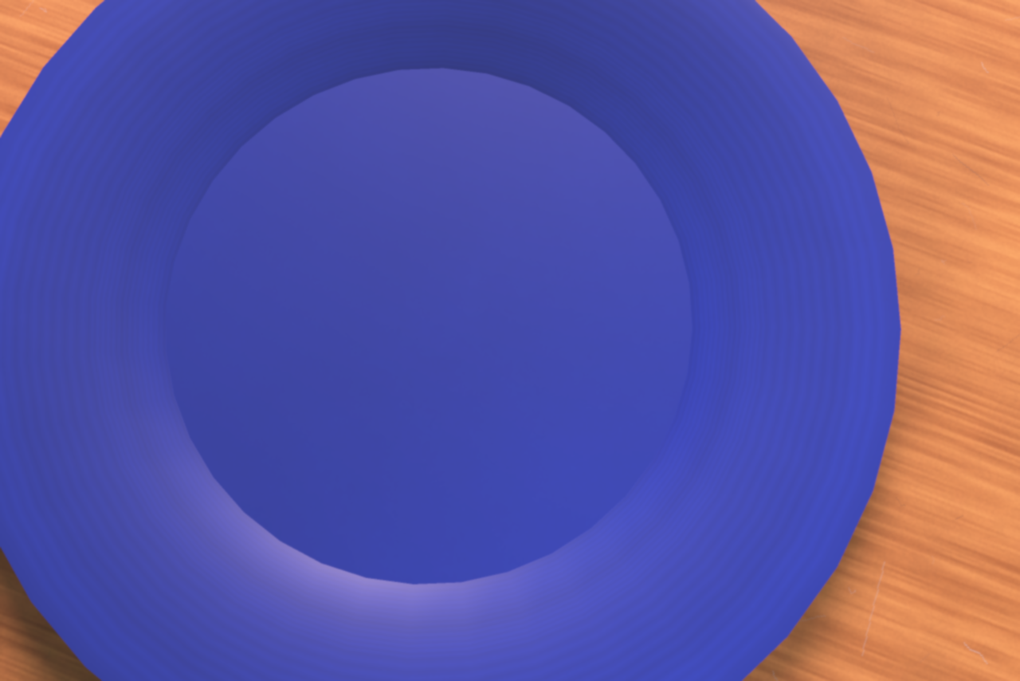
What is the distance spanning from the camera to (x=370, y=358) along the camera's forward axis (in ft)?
1.074

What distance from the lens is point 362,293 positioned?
13.00 inches

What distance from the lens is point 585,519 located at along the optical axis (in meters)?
0.320

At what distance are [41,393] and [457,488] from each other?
10.0 centimetres

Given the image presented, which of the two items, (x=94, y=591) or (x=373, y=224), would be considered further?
(x=373, y=224)

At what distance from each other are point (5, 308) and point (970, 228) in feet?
0.766

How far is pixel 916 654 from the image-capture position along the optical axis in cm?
31.8

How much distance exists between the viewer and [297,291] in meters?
0.330

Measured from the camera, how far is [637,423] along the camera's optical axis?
324 mm

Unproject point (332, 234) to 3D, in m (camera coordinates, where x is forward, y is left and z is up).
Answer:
(0.333, 0.043, 0.026)

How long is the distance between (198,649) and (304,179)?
0.375ft

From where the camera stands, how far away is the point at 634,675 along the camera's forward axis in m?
0.305

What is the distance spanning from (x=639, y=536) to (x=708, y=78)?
0.112m

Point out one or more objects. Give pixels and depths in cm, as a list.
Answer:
- plate (436, 340): 32.8 cm

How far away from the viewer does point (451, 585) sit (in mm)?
317

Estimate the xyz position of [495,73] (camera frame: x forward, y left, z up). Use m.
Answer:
(0.340, 0.004, 0.066)

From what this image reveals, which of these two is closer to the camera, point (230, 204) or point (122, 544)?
point (122, 544)
